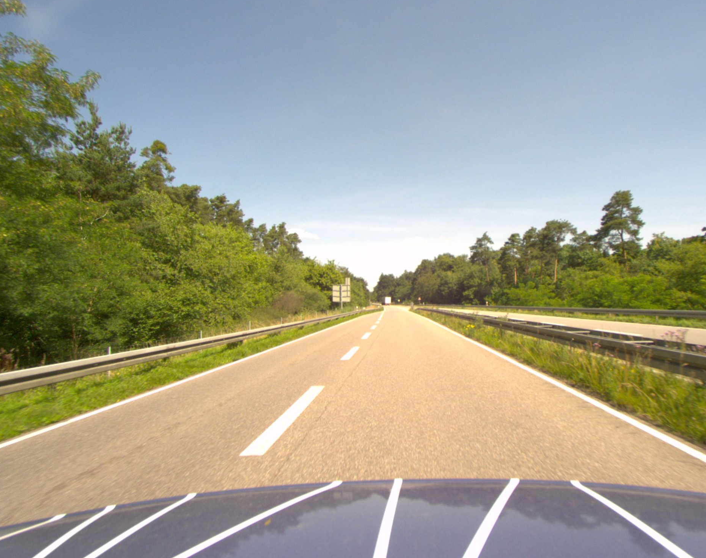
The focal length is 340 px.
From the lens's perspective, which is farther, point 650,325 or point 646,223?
point 646,223

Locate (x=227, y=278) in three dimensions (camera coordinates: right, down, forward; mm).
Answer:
(-9340, 68, 28067)

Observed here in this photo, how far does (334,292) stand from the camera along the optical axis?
46.6 metres

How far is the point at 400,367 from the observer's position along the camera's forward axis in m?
8.62

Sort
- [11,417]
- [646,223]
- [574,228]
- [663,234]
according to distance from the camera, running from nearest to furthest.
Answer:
[11,417]
[646,223]
[574,228]
[663,234]

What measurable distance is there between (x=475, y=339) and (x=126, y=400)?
1125 centimetres

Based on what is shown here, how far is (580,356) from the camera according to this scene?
6.02 meters

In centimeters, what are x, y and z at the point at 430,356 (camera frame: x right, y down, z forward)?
(242, 240, 1015)

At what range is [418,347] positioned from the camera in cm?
1237

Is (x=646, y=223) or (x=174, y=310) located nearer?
(x=174, y=310)

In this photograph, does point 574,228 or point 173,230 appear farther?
point 574,228

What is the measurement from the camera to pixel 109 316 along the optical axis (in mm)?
17744

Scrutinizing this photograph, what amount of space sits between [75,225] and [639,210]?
58.2 m

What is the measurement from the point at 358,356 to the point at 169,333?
12.4 metres

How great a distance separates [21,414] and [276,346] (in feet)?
28.3

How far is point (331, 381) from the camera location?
7.58m

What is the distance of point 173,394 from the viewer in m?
7.37

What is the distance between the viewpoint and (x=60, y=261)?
403 inches

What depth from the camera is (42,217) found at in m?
9.19

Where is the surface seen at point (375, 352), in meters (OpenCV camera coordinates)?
(0.84, 2.54, 11.55)

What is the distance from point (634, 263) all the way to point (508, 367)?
59.2m

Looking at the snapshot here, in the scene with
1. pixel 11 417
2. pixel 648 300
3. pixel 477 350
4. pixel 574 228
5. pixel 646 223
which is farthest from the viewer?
pixel 574 228

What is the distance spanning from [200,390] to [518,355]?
24.8ft
